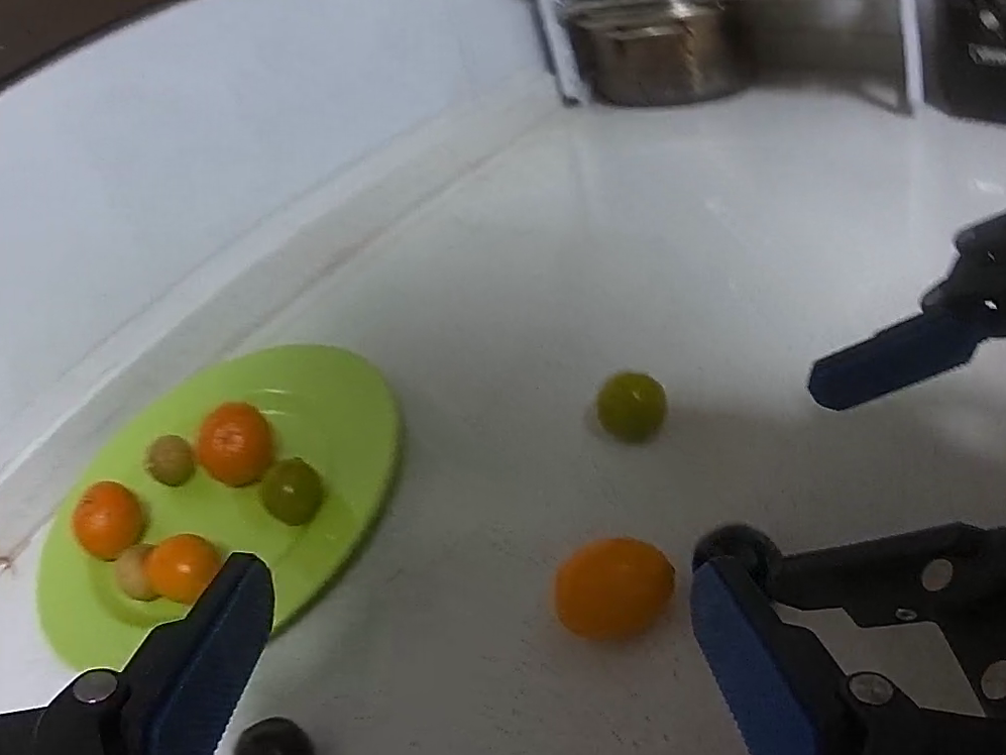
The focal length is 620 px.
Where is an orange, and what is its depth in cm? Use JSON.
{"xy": [613, 587], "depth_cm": 17.3}
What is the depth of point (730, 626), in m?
0.090
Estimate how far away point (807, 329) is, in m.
0.271
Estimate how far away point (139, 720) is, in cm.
6.4
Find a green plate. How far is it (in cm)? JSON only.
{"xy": [327, 401], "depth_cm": 31.5}
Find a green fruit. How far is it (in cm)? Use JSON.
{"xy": [630, 406], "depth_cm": 24.1}
